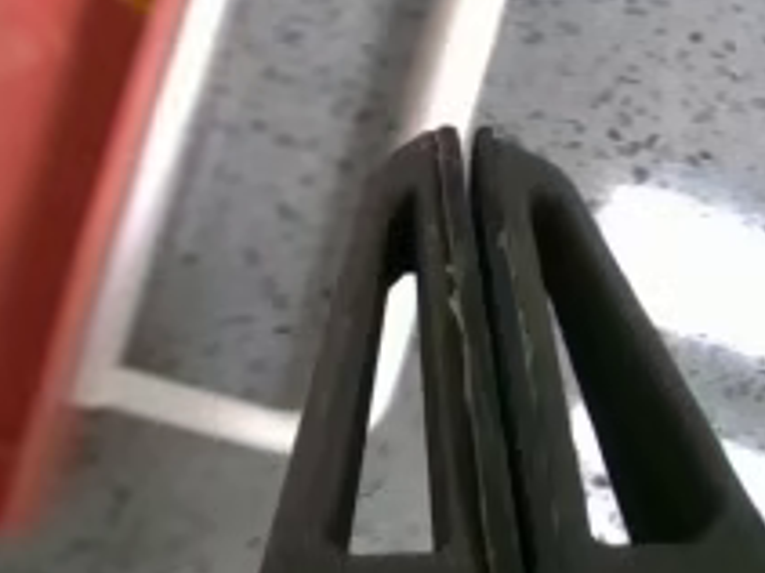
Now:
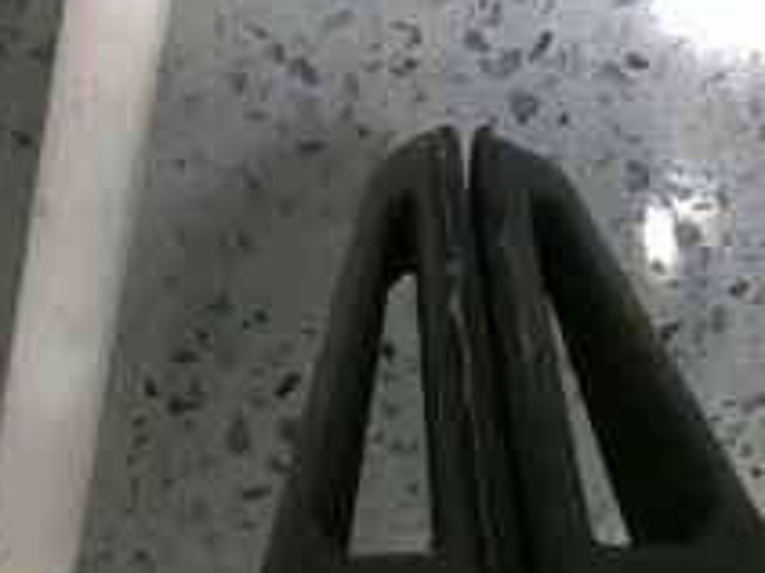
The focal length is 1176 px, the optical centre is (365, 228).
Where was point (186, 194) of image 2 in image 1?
hidden
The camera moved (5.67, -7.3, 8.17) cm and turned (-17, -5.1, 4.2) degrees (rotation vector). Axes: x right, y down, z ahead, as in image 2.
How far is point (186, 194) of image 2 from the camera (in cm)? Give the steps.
Match in image 1: hidden, so can't triangulate
Depth ≈ 15.0 cm
